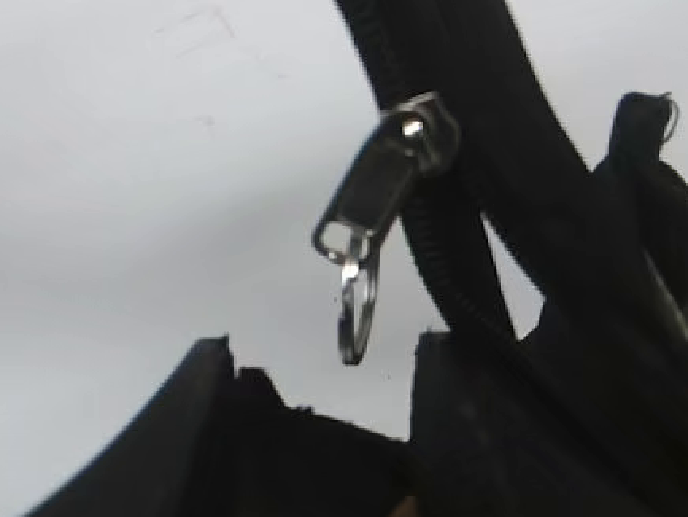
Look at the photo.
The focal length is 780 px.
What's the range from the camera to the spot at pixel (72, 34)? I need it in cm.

45.0cm

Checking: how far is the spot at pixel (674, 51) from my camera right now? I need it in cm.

37.6cm

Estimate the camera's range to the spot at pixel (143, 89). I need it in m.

0.419m

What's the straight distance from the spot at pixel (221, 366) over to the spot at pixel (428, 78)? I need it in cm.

4.9cm

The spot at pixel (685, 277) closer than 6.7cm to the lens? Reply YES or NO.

NO

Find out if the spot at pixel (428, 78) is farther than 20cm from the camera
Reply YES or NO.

NO

